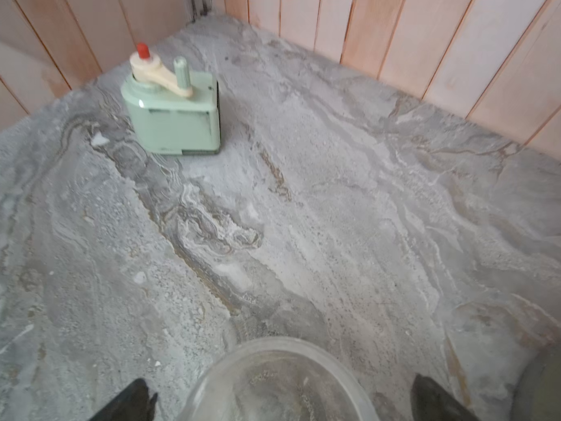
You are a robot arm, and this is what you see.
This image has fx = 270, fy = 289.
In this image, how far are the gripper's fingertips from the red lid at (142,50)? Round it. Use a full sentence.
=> From the fingertips, the distance to the red lid at (142,50) comes to 11 in.
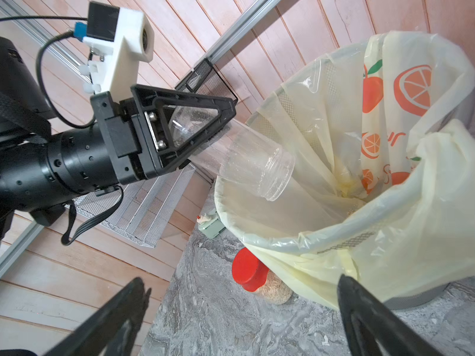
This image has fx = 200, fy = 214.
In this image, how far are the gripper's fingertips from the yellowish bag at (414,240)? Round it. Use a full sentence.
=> From the fingertips, the distance to the yellowish bag at (414,240) comes to 4 in.
